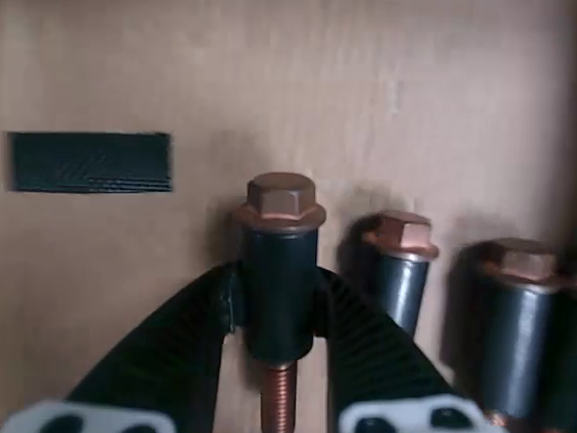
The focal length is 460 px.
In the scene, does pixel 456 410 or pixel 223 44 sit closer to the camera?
pixel 456 410

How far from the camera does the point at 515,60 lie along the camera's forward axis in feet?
0.410

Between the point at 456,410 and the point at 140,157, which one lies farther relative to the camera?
the point at 140,157

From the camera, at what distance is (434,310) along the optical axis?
5.35 inches

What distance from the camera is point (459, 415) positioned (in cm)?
7.7

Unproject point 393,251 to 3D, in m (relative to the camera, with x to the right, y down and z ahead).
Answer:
(0.027, 0.009, 0.119)

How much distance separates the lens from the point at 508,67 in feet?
0.412

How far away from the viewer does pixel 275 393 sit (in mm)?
124

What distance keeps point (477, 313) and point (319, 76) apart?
81mm

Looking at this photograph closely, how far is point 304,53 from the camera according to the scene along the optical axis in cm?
12.9

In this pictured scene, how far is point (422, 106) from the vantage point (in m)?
0.129

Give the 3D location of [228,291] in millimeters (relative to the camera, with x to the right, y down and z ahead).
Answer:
(-15, 19, 116)

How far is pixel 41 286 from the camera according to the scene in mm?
144

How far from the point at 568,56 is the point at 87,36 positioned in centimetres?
13.4

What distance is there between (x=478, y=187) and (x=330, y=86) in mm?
51

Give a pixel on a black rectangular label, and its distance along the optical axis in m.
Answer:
(90,161), 0.137 m

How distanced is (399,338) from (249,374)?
0.199ft

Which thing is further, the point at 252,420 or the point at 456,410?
the point at 252,420
